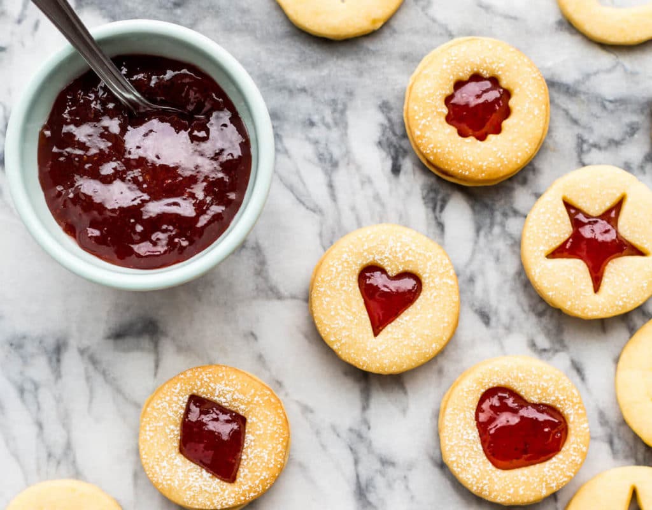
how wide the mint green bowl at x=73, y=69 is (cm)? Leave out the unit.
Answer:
9.4
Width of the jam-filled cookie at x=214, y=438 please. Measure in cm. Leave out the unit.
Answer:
5.7
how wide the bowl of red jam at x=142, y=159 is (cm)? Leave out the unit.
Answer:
9.4
